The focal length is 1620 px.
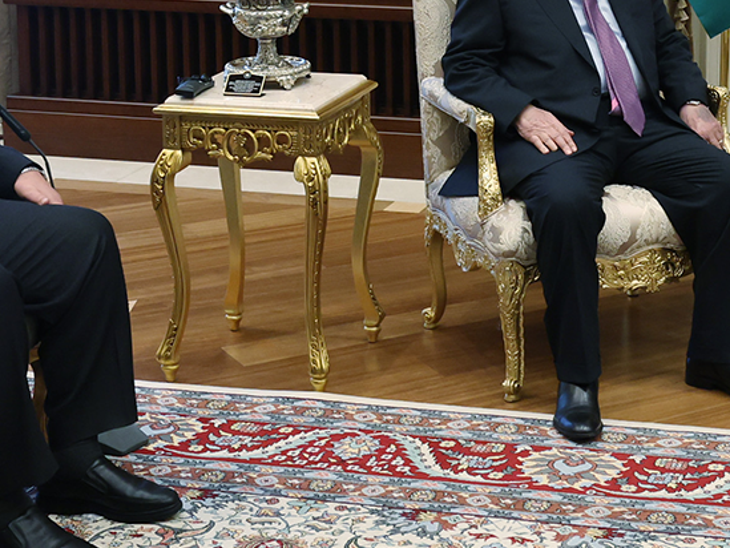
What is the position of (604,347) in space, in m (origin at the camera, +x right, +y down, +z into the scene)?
(0.61, 0.19, 4.23)

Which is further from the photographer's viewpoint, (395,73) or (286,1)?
(395,73)

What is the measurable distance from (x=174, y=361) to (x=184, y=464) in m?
0.55

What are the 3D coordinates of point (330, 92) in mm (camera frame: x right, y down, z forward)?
(-84, -441, 3933)

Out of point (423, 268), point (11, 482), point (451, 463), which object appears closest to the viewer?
point (11, 482)

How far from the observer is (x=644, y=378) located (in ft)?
13.2

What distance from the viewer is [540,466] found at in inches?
137

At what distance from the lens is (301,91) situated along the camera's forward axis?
394cm

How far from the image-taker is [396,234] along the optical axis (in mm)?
5190

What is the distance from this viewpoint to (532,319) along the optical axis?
4.46 m

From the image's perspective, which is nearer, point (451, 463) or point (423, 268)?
point (451, 463)

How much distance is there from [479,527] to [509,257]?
2.55ft

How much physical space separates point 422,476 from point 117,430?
2.13 feet

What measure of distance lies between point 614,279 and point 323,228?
0.68 m

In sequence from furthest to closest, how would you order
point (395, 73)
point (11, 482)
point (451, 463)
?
point (395, 73)
point (451, 463)
point (11, 482)

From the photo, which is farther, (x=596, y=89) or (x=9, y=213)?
(x=596, y=89)

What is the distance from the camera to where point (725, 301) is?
3838 mm

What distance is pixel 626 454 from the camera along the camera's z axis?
11.6ft

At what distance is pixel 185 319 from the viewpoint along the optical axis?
13.3 ft

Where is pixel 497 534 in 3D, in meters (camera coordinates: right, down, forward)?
(0.25, 0.49, 3.17)

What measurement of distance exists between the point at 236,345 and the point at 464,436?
2.73 feet

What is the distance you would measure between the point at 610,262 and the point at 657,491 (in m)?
0.64

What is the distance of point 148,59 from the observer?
240 inches
